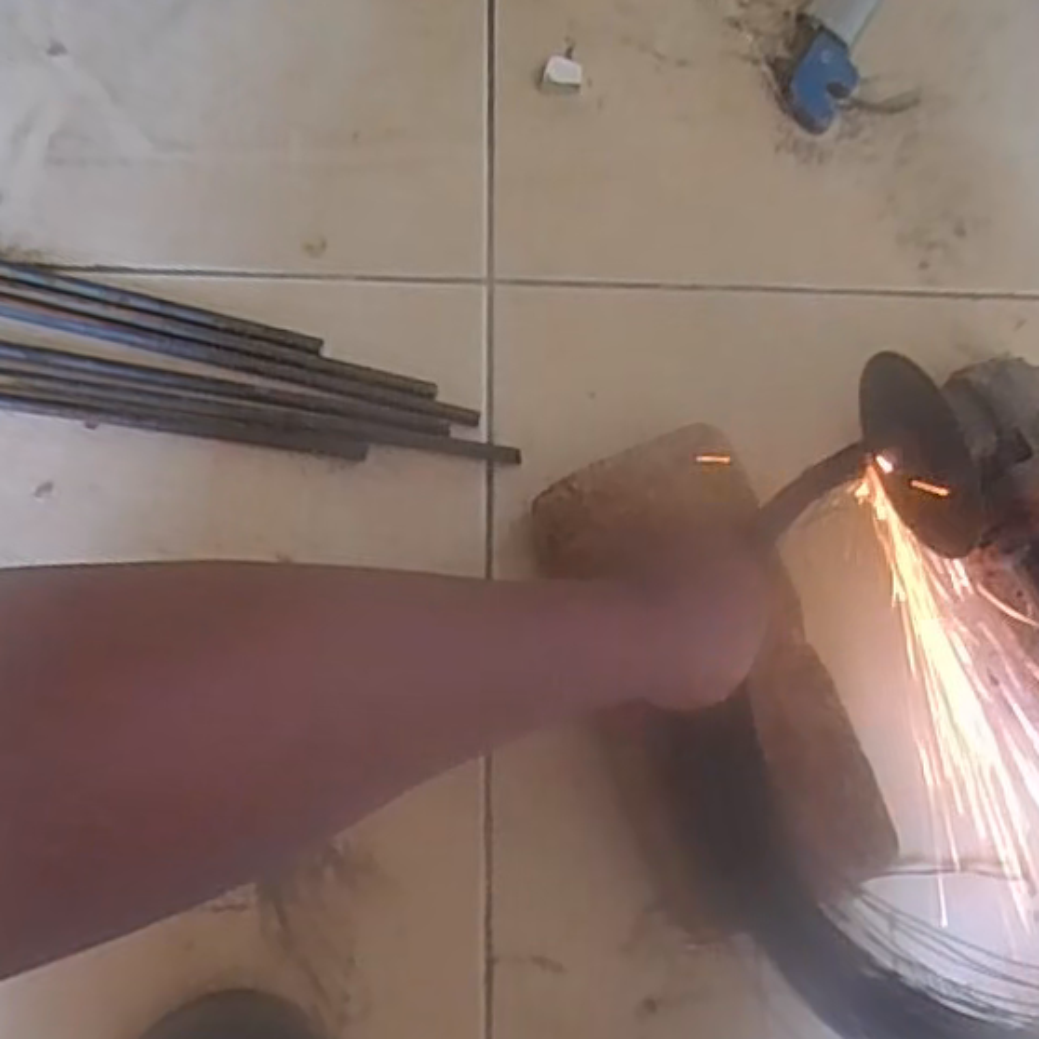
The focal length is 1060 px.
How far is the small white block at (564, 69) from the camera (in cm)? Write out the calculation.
Edge pixels: (542, 72), (582, 72)
Real size: about 2.2 cm
Size in pixels = 582 - 542 = 40 px
Depth = focal length * real size / size in pixels = 1060 * 2.2 / 40 = 58.3 cm
